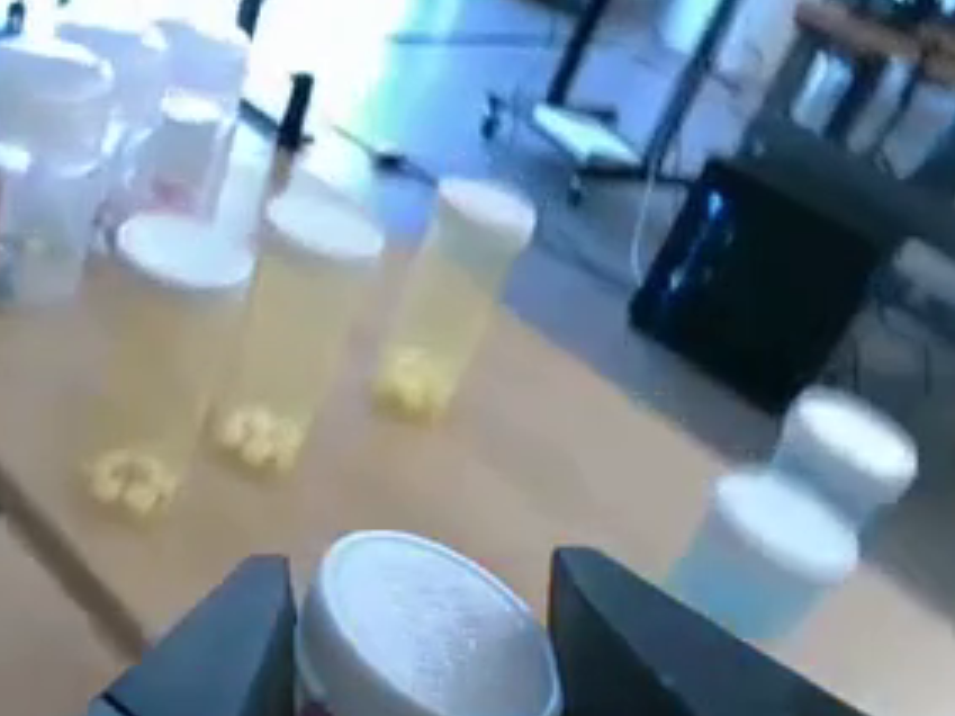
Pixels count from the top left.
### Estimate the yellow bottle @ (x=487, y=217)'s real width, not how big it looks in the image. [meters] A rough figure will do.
0.02 m

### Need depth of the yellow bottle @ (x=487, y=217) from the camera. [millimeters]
269 mm

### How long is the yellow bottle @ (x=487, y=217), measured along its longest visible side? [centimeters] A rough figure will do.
7 cm

